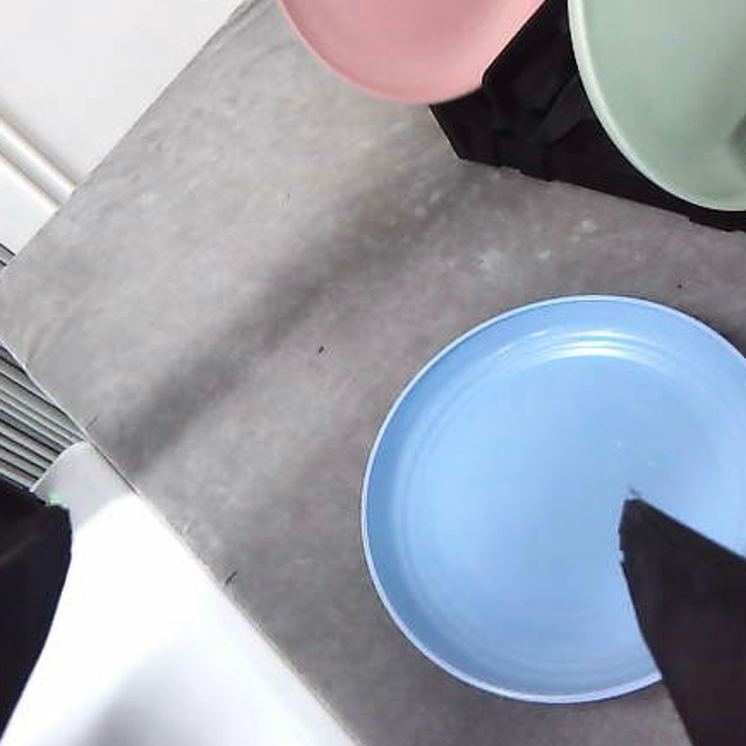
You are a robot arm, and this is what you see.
Given the gripper's current pointing direction, how far ahead of the fingertips is the blue plate seen at (573, 489)? Answer: 22 cm.
By how much should the gripper move forward to bring its tips level with the pink plate seen at (410, 4)? Answer: 43 cm.
Quick check: fingertips to the rack seen at (505, 124), along the approach axis, how far? Answer: 41 cm.
Along the hand's own axes, what displacement gets it to the green plate seen at (693, 54)? Answer: 16 cm to the right, then 7 cm up, then 29 cm forward.
Which way, and how far, should the hand shift sideways to be centered on the blue plate seen at (573, 489)? Answer: 11 cm to the right.
sideways and vertical correction to aim the gripper at the pink plate seen at (410, 4)? Answer: 4 cm to the right, then 9 cm up.
